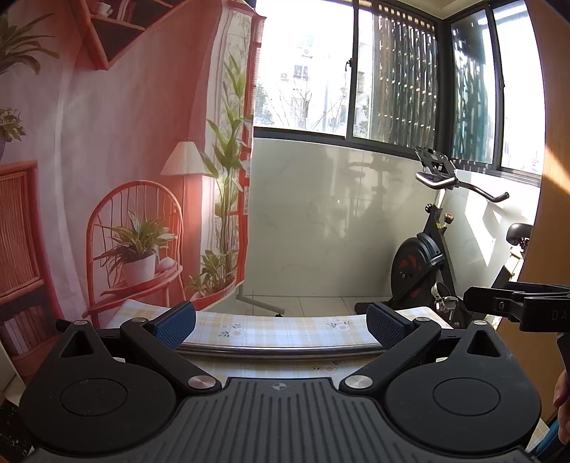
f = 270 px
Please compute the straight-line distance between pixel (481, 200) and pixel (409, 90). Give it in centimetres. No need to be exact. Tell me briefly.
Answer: The straight-line distance between pixel (481, 200) and pixel (409, 90) is 98 centimetres.
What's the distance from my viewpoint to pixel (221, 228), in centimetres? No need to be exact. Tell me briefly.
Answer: The camera is separated from pixel (221, 228) by 118 centimetres.
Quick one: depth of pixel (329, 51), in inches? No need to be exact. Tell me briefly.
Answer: The depth of pixel (329, 51) is 54 inches.
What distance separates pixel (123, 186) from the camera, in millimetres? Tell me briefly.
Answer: From the viewpoint of this photo, pixel (123, 186) is 663 millimetres away.
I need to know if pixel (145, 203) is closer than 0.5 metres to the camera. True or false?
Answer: false
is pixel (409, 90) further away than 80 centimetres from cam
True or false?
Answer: true
